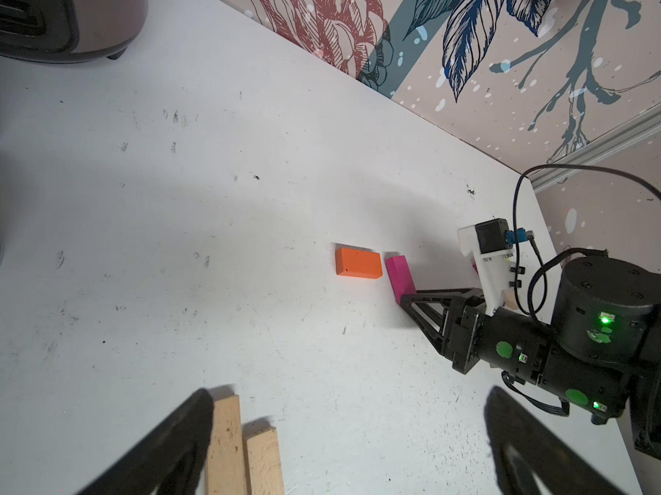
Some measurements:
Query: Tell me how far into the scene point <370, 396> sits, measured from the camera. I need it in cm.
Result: 30.2
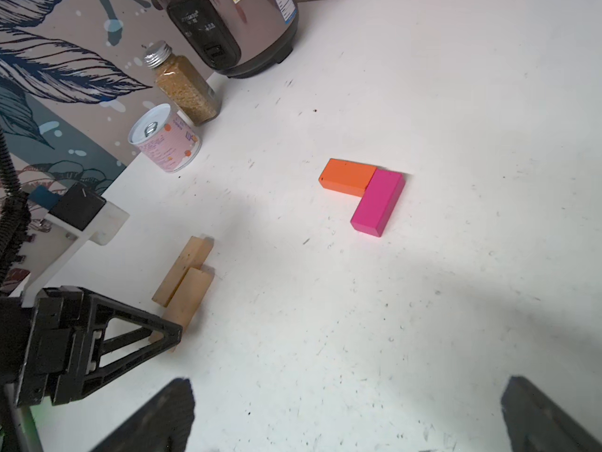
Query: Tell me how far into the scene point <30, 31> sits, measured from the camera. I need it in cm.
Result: 53.4
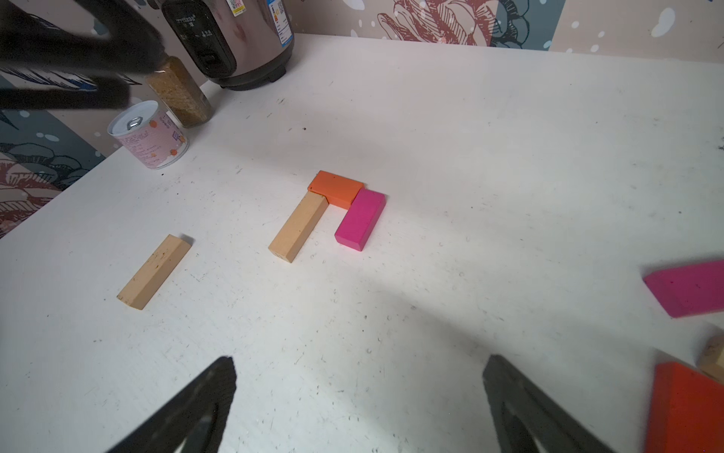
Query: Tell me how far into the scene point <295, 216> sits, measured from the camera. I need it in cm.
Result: 27.3
